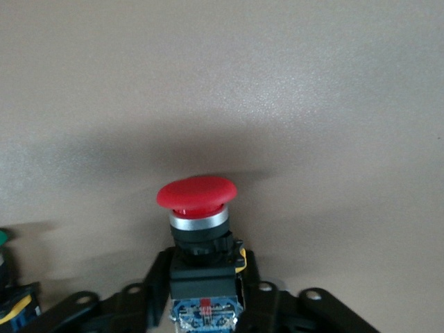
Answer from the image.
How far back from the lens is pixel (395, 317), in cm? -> 15.9
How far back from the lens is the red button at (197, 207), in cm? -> 12.4
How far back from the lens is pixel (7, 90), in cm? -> 14.4
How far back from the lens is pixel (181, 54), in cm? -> 13.9
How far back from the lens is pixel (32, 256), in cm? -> 15.9
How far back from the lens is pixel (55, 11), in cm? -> 13.7
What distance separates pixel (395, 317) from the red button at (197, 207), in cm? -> 14.0
